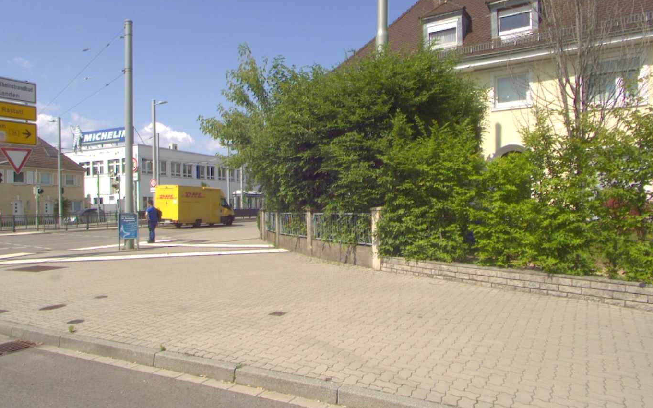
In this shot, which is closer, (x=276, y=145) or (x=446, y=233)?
(x=446, y=233)

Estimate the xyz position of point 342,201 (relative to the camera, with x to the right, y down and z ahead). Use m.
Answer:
(0.38, -0.06, 11.60)

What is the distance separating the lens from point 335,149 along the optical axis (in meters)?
10.6

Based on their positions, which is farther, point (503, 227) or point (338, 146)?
point (338, 146)

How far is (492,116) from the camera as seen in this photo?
17.4 meters

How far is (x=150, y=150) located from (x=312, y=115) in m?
59.8

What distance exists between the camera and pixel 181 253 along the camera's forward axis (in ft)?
45.8

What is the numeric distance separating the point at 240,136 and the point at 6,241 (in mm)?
11384

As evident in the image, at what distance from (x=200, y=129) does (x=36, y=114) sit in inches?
195

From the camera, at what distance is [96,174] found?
6680 centimetres

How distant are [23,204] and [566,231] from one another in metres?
53.8

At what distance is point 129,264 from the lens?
1146cm

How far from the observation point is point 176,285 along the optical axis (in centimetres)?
832

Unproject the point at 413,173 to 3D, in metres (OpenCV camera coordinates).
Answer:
(1.60, -0.55, 8.86)

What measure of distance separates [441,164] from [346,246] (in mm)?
2919

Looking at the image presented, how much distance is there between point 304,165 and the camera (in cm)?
1175

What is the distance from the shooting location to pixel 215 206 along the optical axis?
34.3 m

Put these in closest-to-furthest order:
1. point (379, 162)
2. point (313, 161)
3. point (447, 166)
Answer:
point (447, 166)
point (379, 162)
point (313, 161)

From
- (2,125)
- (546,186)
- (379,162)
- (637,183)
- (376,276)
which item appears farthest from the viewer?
(2,125)

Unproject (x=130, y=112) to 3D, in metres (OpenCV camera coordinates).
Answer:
(-6.93, -3.13, 16.23)

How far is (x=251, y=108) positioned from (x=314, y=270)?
819 centimetres

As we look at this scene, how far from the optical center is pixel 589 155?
654 centimetres

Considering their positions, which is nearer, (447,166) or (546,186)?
(546,186)
